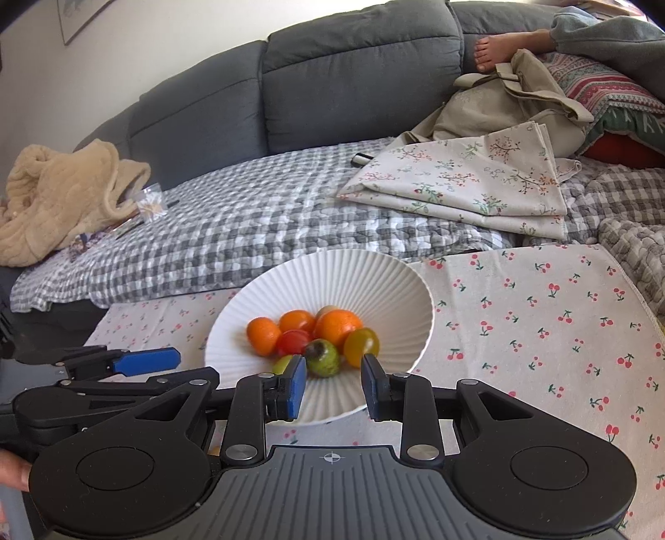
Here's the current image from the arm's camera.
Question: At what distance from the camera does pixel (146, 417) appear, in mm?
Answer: 68 mm

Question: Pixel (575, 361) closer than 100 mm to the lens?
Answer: no

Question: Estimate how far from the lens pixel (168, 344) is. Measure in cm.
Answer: 37.0 cm

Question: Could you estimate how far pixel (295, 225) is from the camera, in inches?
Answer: 16.5 in

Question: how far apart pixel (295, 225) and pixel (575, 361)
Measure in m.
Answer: 0.370 m

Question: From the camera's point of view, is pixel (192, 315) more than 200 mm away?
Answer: yes

